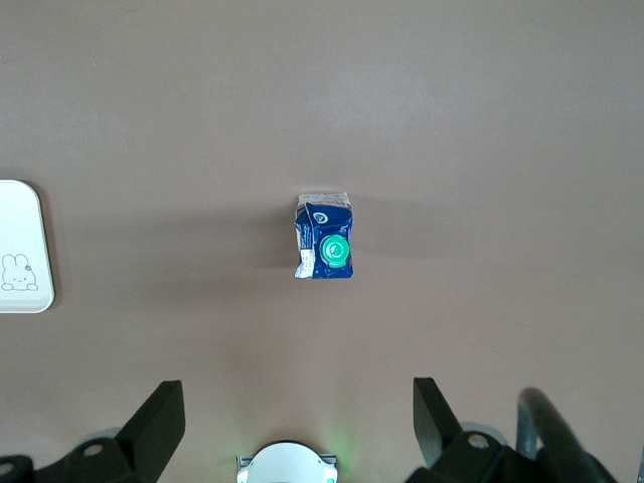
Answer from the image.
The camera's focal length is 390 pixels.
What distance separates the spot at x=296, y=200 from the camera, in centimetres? 61.9 cm
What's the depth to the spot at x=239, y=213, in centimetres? 62.2 cm
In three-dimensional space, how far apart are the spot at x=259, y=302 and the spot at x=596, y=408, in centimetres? 65.0 cm
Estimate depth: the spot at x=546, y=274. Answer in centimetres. 65.0 cm
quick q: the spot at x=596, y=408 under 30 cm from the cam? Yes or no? no
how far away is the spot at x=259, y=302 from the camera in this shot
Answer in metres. 0.659 m
